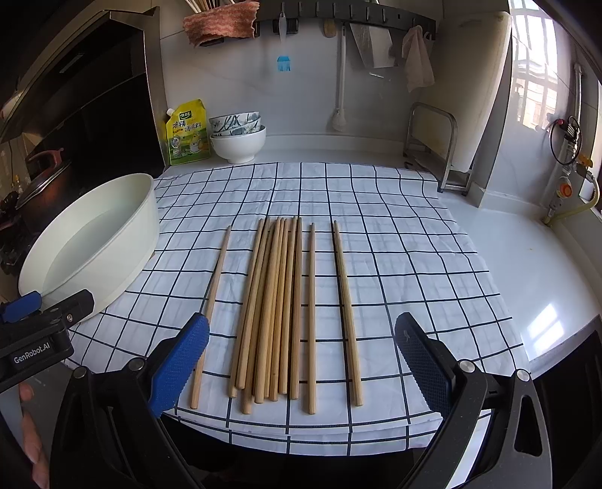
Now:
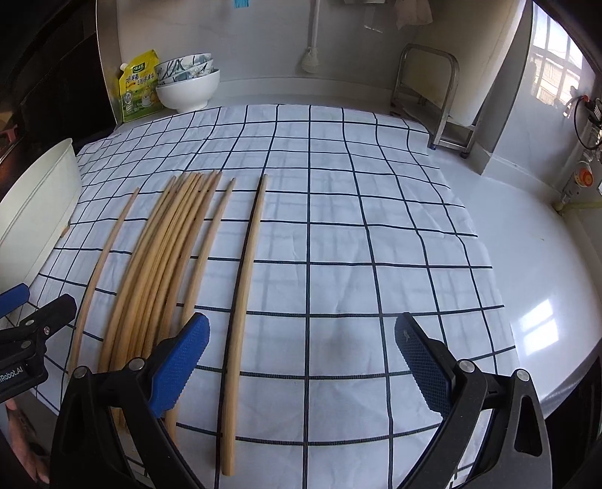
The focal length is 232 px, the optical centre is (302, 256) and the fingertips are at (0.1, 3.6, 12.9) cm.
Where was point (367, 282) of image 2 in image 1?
[414, 284]
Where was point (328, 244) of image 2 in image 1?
[388, 264]
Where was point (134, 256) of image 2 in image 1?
[253, 275]
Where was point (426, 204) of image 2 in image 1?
[441, 235]
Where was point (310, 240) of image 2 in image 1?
[376, 263]
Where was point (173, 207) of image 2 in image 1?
[275, 242]
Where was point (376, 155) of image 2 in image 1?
[402, 202]
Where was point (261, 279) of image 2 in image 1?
[354, 286]
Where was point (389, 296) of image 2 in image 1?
[428, 292]
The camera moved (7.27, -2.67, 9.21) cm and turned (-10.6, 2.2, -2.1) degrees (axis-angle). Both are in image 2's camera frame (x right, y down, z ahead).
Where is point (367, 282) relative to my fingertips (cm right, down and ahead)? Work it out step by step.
Match in image 1: (414, 284)
Lens distortion: too large to triangulate
Estimated depth ≈ 15.4 cm
Right of the camera = (x − centre x) × depth ÷ focal length = (367 − 302) × 15.4 ÷ 232 = 4.3 cm
Down from the camera = (y − centre y) × depth ÷ focal length = (282 − 256) × 15.4 ÷ 232 = 1.7 cm
Offset = (right, down, depth) − fingertips = (4.3, 1.7, 15.4) − (0.1, 3.6, 12.9) = (4.2, -1.9, 2.5) cm
Is that point where the fingertips would close? no
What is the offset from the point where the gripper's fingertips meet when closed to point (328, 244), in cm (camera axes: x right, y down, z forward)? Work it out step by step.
Match in image 1: (388, 264)
Lens distortion: too large to triangulate
Estimated depth ≈ 17.3 cm
Right of the camera = (x − centre x) × depth ÷ focal length = (328 − 302) × 17.3 ÷ 232 = 1.9 cm
Down from the camera = (y − centre y) × depth ÷ focal length = (244 − 256) × 17.3 ÷ 232 = -0.9 cm
Offset = (right, down, depth) − fingertips = (1.9, -0.9, 17.3) − (0.1, 3.6, 12.9) = (1.8, -4.5, 4.4) cm
Is that point where the fingertips would close? no
